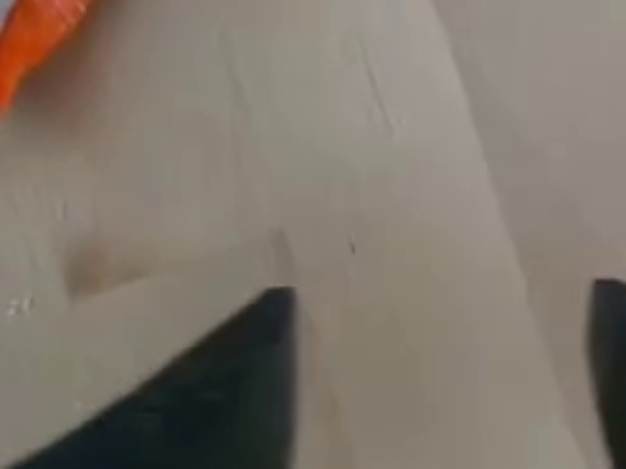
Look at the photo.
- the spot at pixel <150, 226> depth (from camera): 17.8 centimeters
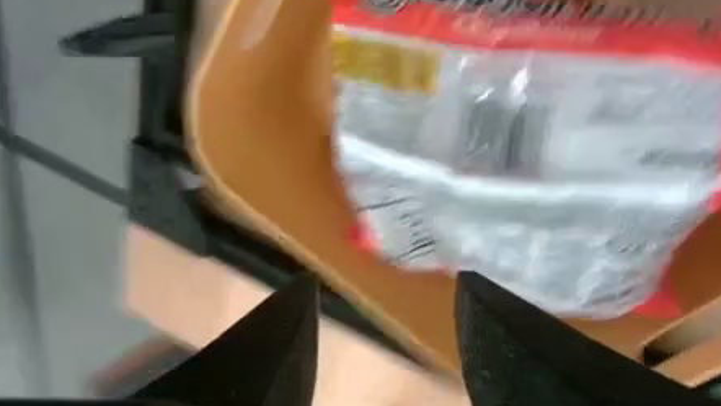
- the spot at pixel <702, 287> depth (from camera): 20.4 centimeters
